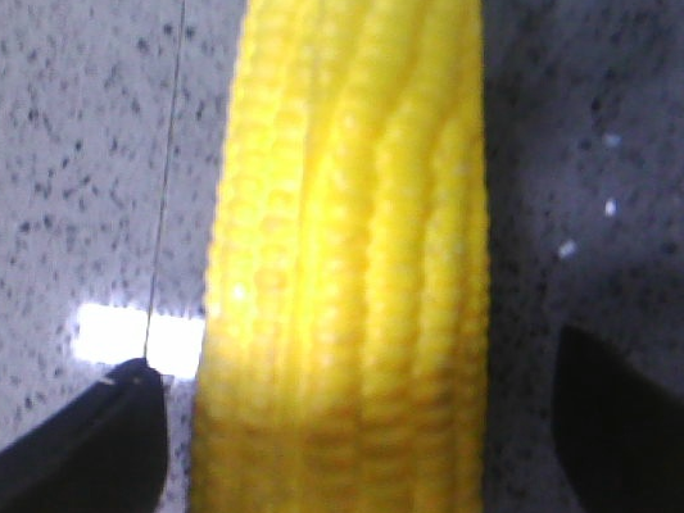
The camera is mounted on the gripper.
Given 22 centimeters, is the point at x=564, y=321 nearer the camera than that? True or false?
true
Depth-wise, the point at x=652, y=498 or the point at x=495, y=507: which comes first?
the point at x=652, y=498
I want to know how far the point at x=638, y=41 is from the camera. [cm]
about 13 centimeters
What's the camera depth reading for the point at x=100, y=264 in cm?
about 15 centimeters
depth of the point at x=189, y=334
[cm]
about 14 centimeters
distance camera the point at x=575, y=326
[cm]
about 13 centimeters
